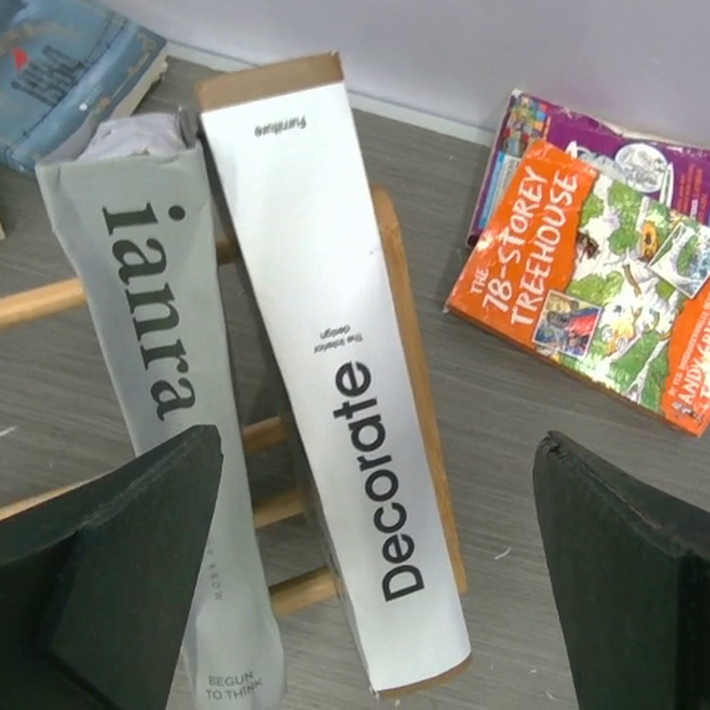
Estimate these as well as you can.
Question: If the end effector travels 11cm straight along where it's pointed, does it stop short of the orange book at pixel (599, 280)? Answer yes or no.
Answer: Yes

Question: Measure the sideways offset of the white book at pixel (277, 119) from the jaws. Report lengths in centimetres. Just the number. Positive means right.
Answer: -2.7

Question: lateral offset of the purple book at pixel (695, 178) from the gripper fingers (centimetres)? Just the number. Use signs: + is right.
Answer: +24.4

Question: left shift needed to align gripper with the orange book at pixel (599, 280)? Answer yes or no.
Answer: No

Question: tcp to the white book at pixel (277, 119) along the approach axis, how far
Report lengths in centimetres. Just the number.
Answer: 8.6

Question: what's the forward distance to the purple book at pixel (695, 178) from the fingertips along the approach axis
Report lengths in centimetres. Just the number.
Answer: 34.2

